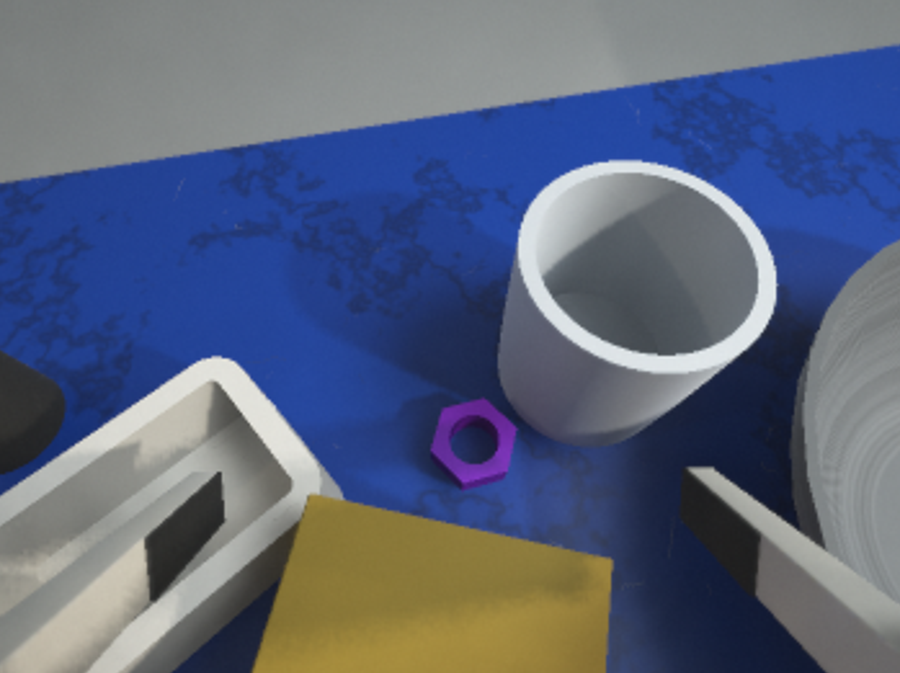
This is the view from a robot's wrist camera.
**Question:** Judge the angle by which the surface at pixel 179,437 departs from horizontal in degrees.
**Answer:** 90 degrees

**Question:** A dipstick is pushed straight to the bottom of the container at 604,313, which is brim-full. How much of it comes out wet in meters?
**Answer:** 0.063 metres

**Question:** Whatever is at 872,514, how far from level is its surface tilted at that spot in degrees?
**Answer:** 7 degrees

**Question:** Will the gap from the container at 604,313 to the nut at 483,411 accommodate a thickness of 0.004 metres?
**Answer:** yep

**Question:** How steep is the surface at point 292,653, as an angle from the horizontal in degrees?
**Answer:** 0 degrees

